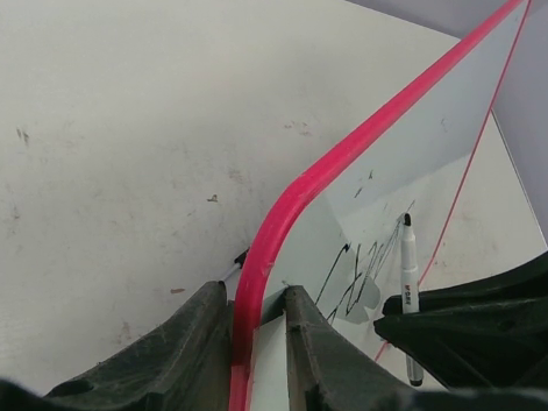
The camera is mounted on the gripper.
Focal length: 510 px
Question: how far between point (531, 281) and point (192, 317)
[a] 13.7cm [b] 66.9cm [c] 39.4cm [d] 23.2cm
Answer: [d] 23.2cm

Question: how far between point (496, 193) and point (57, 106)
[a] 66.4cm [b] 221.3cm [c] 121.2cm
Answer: [a] 66.4cm

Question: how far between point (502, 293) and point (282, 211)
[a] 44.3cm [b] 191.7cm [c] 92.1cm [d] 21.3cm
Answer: [d] 21.3cm

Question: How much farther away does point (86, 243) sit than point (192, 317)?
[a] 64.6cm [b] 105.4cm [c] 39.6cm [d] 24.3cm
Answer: [d] 24.3cm

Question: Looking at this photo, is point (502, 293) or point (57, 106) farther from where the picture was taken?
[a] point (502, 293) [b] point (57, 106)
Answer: [b] point (57, 106)

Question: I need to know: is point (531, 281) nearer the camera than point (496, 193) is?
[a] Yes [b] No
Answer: [a] Yes

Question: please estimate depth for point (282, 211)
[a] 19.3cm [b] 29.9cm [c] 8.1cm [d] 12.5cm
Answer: [d] 12.5cm

